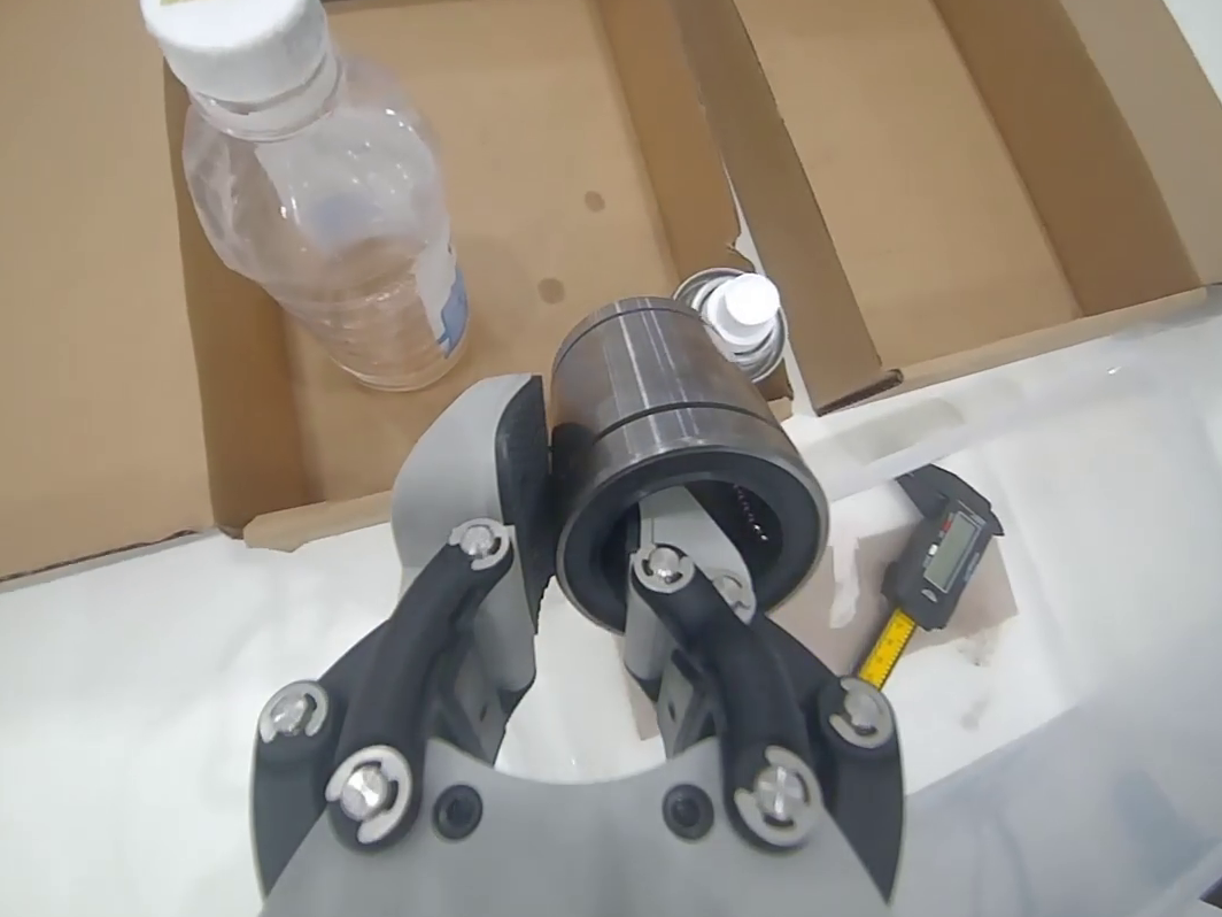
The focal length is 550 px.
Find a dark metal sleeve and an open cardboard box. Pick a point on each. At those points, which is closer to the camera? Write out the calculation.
Dark metal sleeve: at (677, 414), depth: about 10.9 cm
Open cardboard box: at (562, 137), depth: about 30.0 cm
Comparison: 10.9 < 30.0
Closer: dark metal sleeve
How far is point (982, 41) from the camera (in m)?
0.339
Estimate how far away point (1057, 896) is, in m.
0.255
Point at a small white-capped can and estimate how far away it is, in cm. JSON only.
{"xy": [739, 314], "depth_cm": 16.8}
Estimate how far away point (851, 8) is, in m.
0.348
